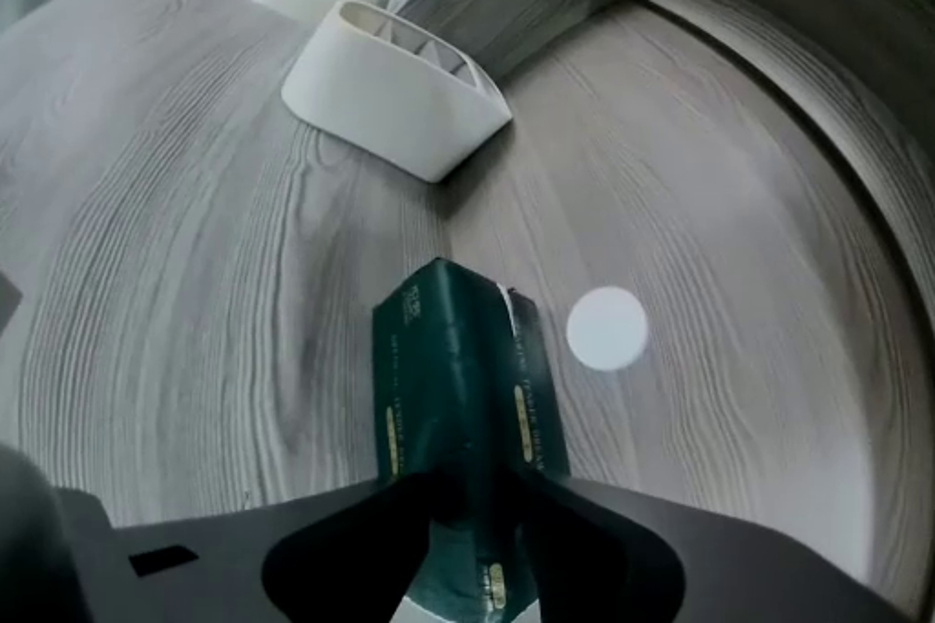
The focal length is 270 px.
**Question:** How much is the width of the small white disc at (609,327)? Answer in cm. Reply in plain English.
**Answer:** Something like 4.8 centimeters.

**Question:** I'd like to know the distance between the small white disc at (609,327) and the white divided holder at (399,86). Answer in cm. Reply in plain English.
**Answer:** I get 22.5 centimeters.

